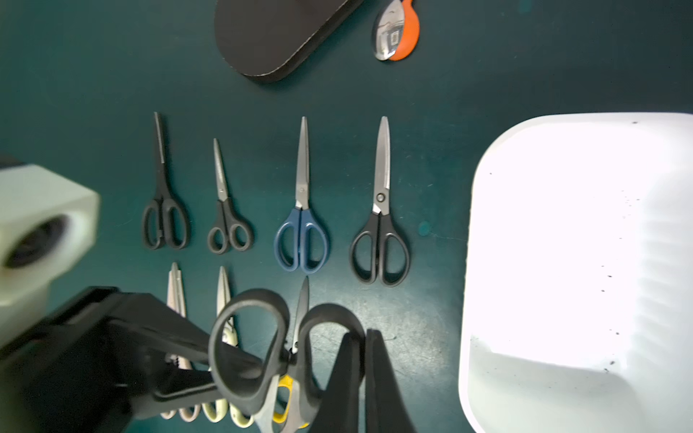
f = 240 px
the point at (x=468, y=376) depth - 0.203 m
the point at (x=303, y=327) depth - 0.104 m
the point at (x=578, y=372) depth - 0.220 m
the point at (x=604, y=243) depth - 0.220 m
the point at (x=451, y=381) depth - 0.255 m
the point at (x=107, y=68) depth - 0.357 m
